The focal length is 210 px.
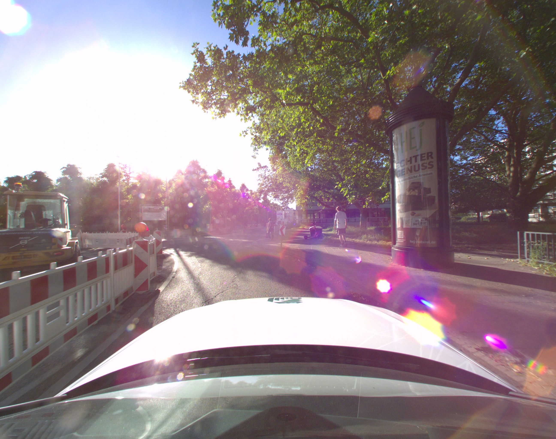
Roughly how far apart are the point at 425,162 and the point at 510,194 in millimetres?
12680

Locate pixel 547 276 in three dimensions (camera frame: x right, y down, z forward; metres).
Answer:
(5.78, 1.25, 4.52)

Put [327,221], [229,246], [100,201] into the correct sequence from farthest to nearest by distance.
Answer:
[327,221], [100,201], [229,246]

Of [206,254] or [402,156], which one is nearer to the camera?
[402,156]

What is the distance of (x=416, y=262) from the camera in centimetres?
562

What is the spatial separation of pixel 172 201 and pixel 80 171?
20823mm

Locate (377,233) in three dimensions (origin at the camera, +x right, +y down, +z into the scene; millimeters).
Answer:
(6633, 1010, 14376)

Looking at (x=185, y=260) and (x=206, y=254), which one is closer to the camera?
(x=185, y=260)

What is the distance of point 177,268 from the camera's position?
6.91 meters

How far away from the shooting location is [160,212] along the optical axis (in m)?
23.3

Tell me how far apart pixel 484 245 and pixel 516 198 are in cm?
652

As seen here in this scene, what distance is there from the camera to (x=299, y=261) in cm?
731

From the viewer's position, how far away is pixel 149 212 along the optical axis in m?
22.8

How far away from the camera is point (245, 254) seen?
9.35 metres

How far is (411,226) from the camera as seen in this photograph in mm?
5778

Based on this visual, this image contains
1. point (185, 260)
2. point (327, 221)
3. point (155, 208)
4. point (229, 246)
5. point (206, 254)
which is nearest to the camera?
point (185, 260)

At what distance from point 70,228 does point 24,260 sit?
233 cm

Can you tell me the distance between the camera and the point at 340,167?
919cm

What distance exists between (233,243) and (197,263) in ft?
20.6

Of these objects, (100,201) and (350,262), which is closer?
(350,262)

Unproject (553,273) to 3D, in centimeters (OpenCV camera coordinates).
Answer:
(613, 123, 469)

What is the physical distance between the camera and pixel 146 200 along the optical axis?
1052 inches

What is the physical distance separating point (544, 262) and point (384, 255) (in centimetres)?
393
